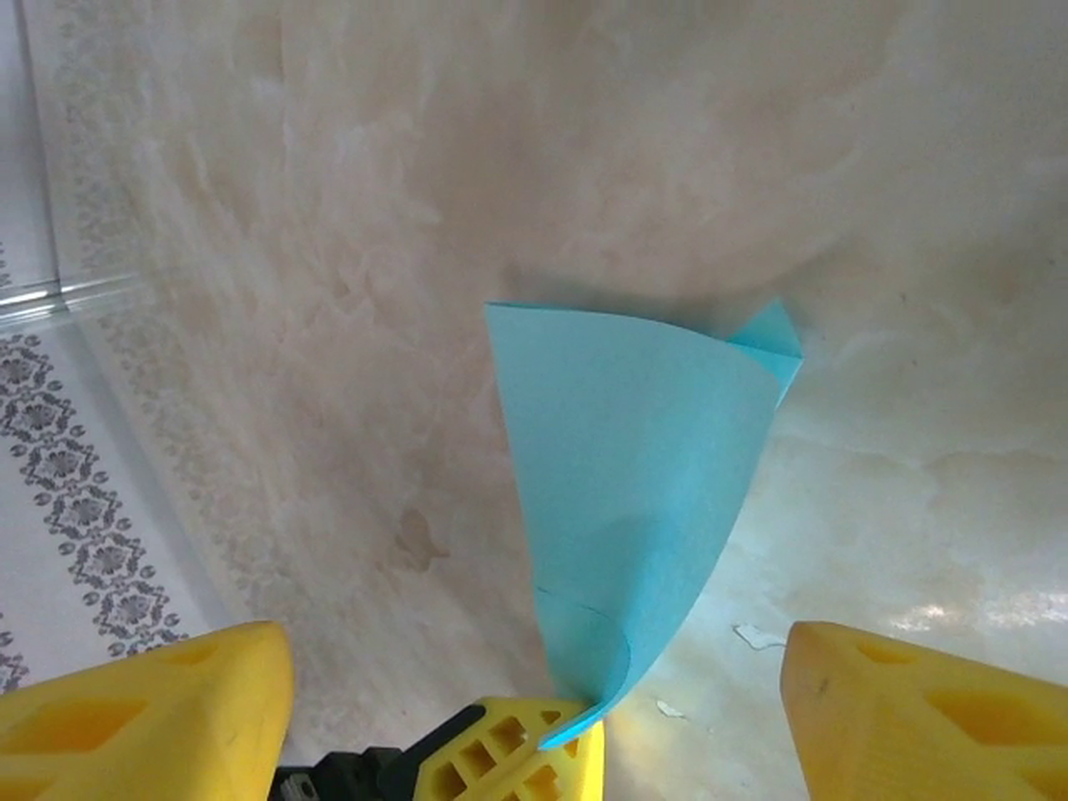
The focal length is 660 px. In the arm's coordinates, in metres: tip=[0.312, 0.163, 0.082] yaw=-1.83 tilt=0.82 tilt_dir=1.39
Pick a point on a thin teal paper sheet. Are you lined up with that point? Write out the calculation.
Thin teal paper sheet: at (639, 418)
Going straight down, the gripper lands at: (788, 459)
Error right in the image ≈ -0.036 m
Error up in the image ≈ -0.004 m
Image right, in the arm's axes = (cos(yaw), sin(yaw)) = (cos(-1.83), sin(-1.83)) = (-0.256, -0.967)
Image up, in the arm's axes = (-sin(yaw), cos(yaw)) = (0.967, -0.256)
Move = error right × image right + error up × image up = -0.036 × (-0.256, -0.967) + (-0.004) × (0.967, -0.256) = (0.005, 0.036) m
New position = tip + move = (0.312, 0.163) + (0.005, 0.036) = (0.317, 0.199) m
Length of the move = √(0.005² + 0.036²) = 0.036 m
Lined up (within 0.02 m)? 0.036 ≥ 0.02, so no
